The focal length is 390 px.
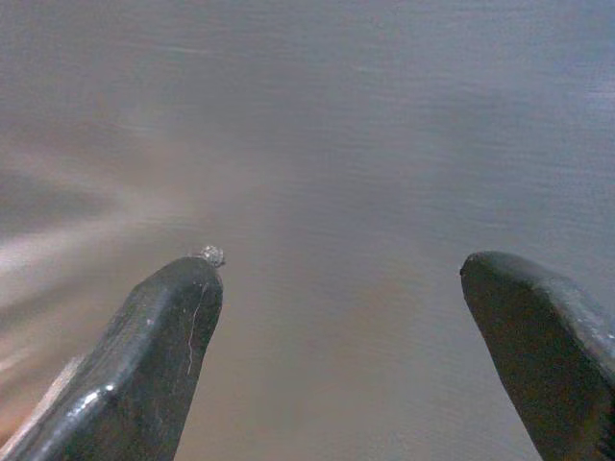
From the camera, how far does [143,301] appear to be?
65mm

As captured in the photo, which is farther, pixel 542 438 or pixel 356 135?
pixel 356 135

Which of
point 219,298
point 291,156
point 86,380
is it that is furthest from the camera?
point 291,156

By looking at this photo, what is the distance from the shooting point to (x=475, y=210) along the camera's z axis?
121 millimetres

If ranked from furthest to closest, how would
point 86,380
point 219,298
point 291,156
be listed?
1. point 291,156
2. point 219,298
3. point 86,380

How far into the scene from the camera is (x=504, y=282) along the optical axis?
8.2cm

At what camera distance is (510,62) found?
107mm

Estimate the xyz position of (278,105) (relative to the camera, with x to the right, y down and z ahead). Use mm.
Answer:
(-12, -42, 126)

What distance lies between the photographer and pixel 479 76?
11.0 cm

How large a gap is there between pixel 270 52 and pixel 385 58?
0.036 metres

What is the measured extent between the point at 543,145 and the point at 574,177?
0.013m

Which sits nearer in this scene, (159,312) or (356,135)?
(159,312)

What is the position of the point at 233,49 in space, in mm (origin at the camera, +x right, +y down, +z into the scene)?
(-26, -59, 123)

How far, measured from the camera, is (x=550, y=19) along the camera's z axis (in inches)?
4.01

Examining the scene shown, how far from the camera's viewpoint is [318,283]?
139 mm

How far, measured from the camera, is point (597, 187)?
111mm

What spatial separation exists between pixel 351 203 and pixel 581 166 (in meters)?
0.069

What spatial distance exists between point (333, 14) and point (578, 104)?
0.242 feet

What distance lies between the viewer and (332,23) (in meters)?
0.114

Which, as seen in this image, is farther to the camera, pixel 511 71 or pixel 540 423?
pixel 511 71

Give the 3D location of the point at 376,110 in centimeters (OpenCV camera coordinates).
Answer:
(1.9, -3.8, 11.9)

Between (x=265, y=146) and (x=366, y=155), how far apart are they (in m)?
0.035

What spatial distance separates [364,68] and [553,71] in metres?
0.052
